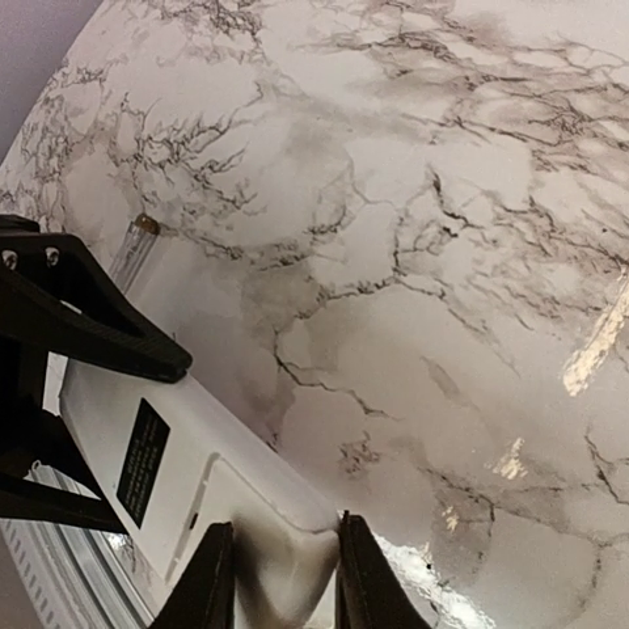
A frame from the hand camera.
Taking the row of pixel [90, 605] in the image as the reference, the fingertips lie above it.
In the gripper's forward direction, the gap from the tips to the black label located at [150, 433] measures 0.03 metres.
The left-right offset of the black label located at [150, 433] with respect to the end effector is 0.04 metres to the left.
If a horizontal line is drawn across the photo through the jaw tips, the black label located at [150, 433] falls above it.
